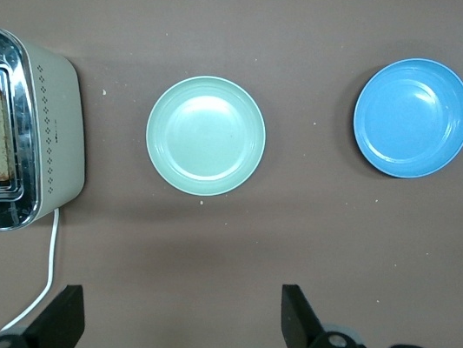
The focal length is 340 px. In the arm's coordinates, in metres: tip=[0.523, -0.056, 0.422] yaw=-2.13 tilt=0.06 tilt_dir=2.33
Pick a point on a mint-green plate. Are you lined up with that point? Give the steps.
Mint-green plate: at (204, 135)
Spot straight below the gripper: (203, 163)
Gap right in the picture ≈ 0.003 m
Gap up in the picture ≈ 0.049 m
Picture right, in the arm's axes = (cos(yaw), sin(yaw)) = (cos(-2.13), sin(-2.13)) = (-0.531, -0.848)
Picture up, in the arm's axes = (-sin(yaw), cos(yaw)) = (0.848, -0.531)
Move = gap right * picture right + gap up * picture up = 0.003 * (-0.531, -0.848) + 0.049 * (0.848, -0.531) = (0.040, -0.029) m
Goal = tip + move = (0.523, -0.056) + (0.040, -0.029) = (0.563, -0.085) m
Distance to move = sqrt(0.040^2 + (-0.029)^2) = 0.049 m
Lined up (within 0.02 m)? 0.049 >= 0.02, so no
